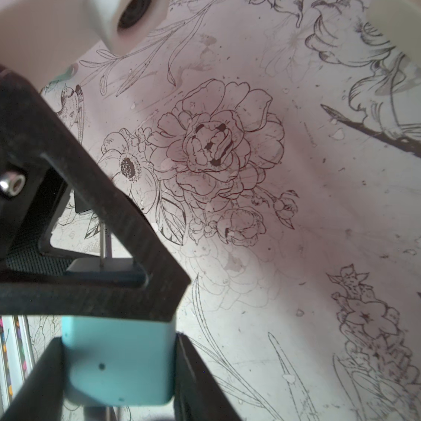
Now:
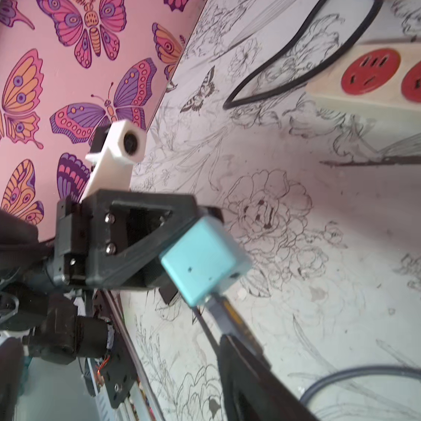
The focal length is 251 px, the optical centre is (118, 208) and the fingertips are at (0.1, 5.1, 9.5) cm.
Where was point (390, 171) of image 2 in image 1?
[398, 158]
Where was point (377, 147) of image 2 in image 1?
[402, 119]
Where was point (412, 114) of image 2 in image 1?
out of view
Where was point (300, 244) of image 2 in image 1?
[242, 201]
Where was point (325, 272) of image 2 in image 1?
[255, 245]
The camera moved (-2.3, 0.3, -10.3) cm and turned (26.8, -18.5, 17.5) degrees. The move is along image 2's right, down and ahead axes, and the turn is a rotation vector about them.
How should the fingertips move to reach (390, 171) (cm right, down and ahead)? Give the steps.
Same point in image 1: (398, 158)
Lens distortion: small
Corrected for the turn = (398, 158) rotated by (-26.8, 18.5, -17.5) degrees = (610, 142)
Disparity in x = 610 - 390 = 220 px
Pixels from centre = 610 - 118 = 492 px
Depth = (focal length * move right - pixels from centre * move ahead) / disparity = (251 * (-2.3) - 492 * (-10.3)) / 220 = (-577.3 - (-5067.6)) / 220 = 4490.3 / 220 = 20.4 cm
Right of the camera ~ 22.2 cm
Down from the camera ~ -2.8 cm
From the fingertips = (right, down, depth) - fingertips = (22.2, -2.8, 20.4) - (0.1, 5.1, 9.5) = (22.1, -7.9, 10.9) cm
If I closed now, would that point be between the fingertips? no
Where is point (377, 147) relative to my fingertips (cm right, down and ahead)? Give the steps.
Same point in image 1: (402, 119)
Lens distortion: small
Corrected for the turn = (402, 119) rotated by (-26.8, 18.5, -17.5) degrees = (557, 102)
Disparity in x = 557 - 377 = 180 px
Pixels from centre = 557 - 118 = 439 px
Depth = (focal length * move right - pixels from centre * move ahead) / disparity = (251 * (-2.3) - 439 * (-10.3)) / 180 = (-577.3 - (-4521.7)) / 180 = 3944.4 / 180 = 21.9 cm
Right of the camera ~ 22.6 cm
Down from the camera ~ -5.0 cm
From the fingertips = (right, down, depth) - fingertips = (22.6, -5.0, 21.9) - (0.1, 5.1, 9.5) = (22.5, -10.1, 12.4) cm
If I closed now, would that point be between the fingertips? no
